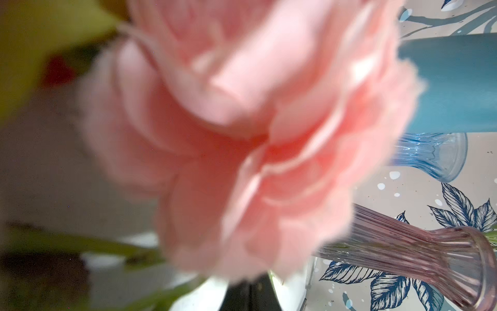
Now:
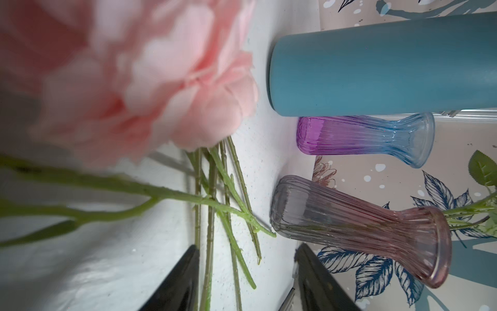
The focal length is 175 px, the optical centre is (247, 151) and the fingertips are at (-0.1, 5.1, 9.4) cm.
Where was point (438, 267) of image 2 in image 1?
[483, 295]
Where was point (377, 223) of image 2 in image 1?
[409, 244]
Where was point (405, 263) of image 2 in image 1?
[444, 289]
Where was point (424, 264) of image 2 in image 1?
[467, 291]
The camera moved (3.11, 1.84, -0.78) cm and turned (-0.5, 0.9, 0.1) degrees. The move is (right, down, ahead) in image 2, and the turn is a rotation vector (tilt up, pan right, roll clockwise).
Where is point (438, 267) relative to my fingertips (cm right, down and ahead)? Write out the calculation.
Match in image 1: (483, 295)
Lens distortion: small
Without the rotation = (483, 295) rotated by (0.5, -0.9, -0.1) degrees = (474, 289)
Shift in x = 474 - 438 = 36 px
Pixels from centre = 474 - 247 = 227 px
Depth = (focal length × move right - pixels from centre × move ahead) / shift = (175 × 3.11 - 227 × (-0.78)) / 36 = (544.25 - (-177.06)) / 36 = 721.31 / 36 = 20.0 cm
Right of the camera ≈ 21.9 cm
Down from the camera ≈ 12.4 cm
From the fingertips = (right, down, depth) - fingertips = (21.9, 12.4, 20.0) - (-0.1, 5.1, 9.4) = (22.0, 7.3, 10.6) cm
Between the fingers? no
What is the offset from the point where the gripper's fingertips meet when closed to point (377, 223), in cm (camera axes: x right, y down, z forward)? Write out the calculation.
Match in image 1: (409, 244)
Lens distortion: small
Without the rotation = (409, 244) rotated by (0.5, -0.9, -0.1) degrees = (403, 240)
Shift in x = 403 - 377 = 26 px
Pixels from centre = 403 - 247 = 156 px
Depth = (focal length × move right - pixels from centre × move ahead) / shift = (175 × 3.11 - 156 × (-0.78)) / 26 = (544.25 - (-121.68)) / 26 = 665.93 / 26 = 25.6 cm
Right of the camera ≈ 19.1 cm
Down from the camera ≈ 9.9 cm
From the fingertips = (right, down, depth) - fingertips = (19.1, 9.9, 25.6) - (-0.1, 5.1, 9.4) = (19.2, 4.8, 16.2) cm
Between the fingers? no
